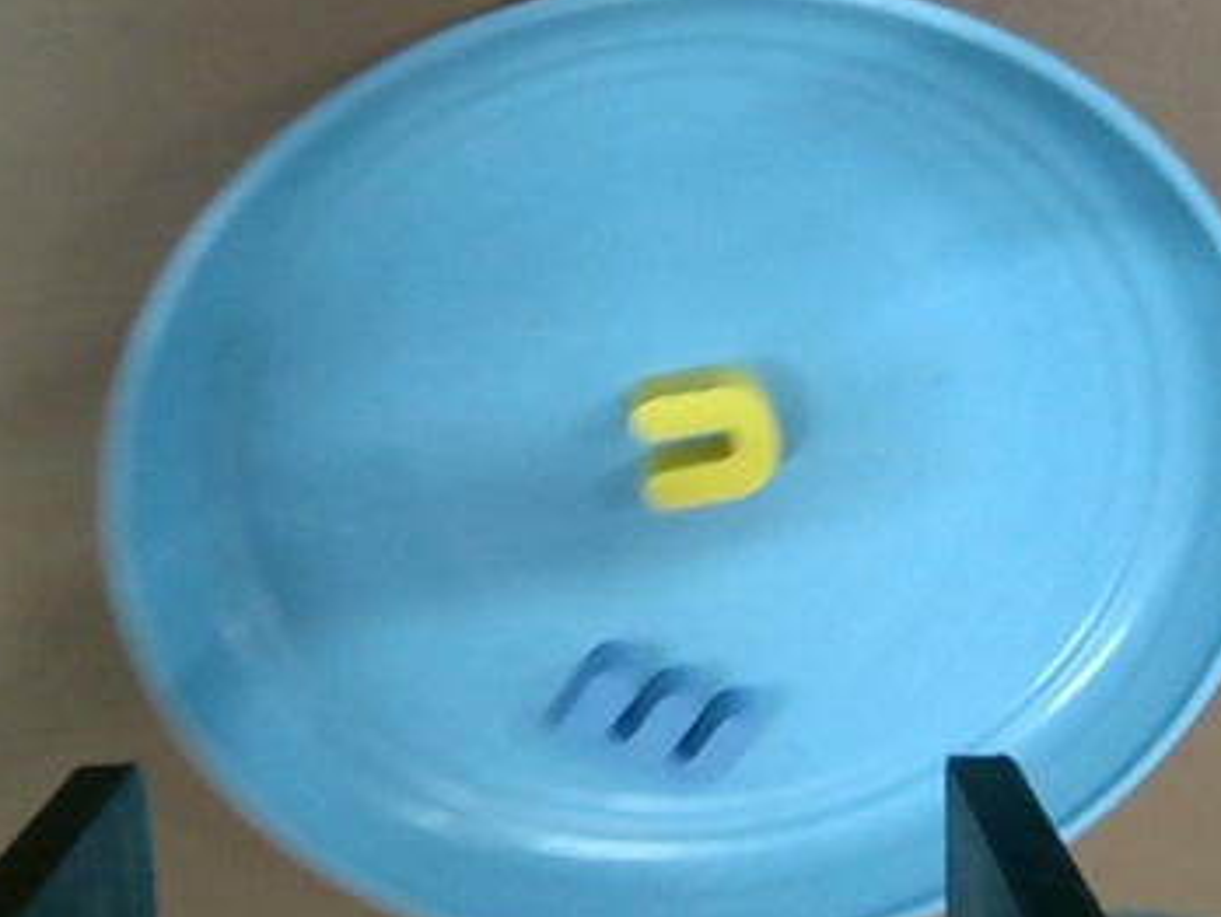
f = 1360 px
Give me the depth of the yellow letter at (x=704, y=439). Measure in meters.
Approx. 0.241 m.
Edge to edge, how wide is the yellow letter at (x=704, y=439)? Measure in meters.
Approx. 0.024 m.
